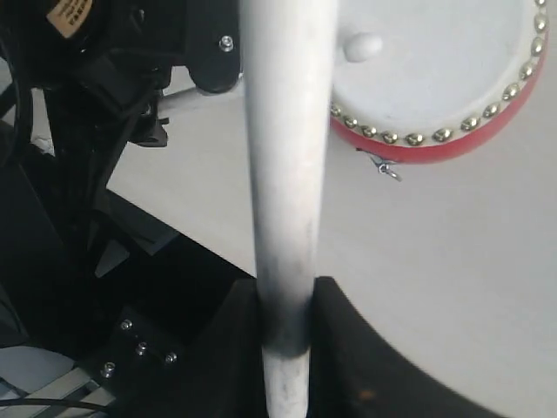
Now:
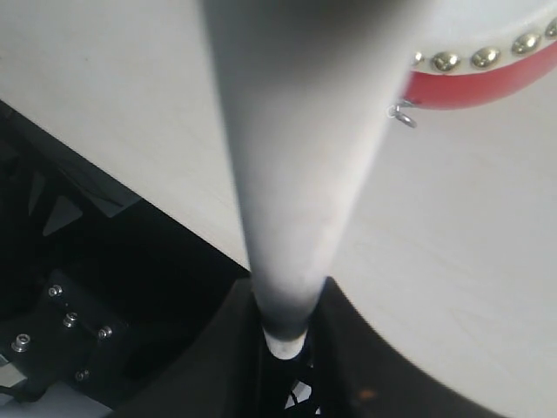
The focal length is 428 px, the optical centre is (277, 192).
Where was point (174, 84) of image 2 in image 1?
[207, 142]
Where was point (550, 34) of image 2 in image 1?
[487, 116]
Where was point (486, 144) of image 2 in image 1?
[466, 177]
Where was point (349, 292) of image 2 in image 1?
[364, 306]
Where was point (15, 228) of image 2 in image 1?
[77, 268]
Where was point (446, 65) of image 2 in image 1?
[415, 142]
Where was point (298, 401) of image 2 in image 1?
hidden
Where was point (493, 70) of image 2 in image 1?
[449, 142]
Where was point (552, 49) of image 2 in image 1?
[490, 124]
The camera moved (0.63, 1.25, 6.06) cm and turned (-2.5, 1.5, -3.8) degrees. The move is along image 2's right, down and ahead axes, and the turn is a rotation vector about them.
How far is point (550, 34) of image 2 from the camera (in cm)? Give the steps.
In image 1: (487, 116)
Lens distortion: small
Corrected for the turn = (487, 116) rotated by (2.5, -1.5, 3.8) degrees = (480, 111)
Disparity in y = 111 - 34 = 77 px
Pixels from centre = 111 - 192 = -81 px
Depth = (focal length * move down - pixels from centre * move ahead) / disparity = (428 * 1.25 - (-81) * 6.06) / 77 = (535 - (-490.86)) / 77 = 1025.86 / 77 = 13.3 cm
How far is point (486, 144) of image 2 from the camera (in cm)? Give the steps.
In image 1: (466, 177)
Lens distortion: small
Corrected for the turn = (466, 177) rotated by (2.5, -1.5, 3.8) degrees = (454, 171)
Disparity in x = 454 - 486 = -32 px
Pixels from centre = 454 - 277 = 177 px
Depth = (focal length * move right - pixels from centre * move ahead) / disparity = (428 * 0.63 - 177 * 6.06) / (-32) = (269.64 - 1072.62) / (-32) = -802.98 / (-32) = 25.1 cm
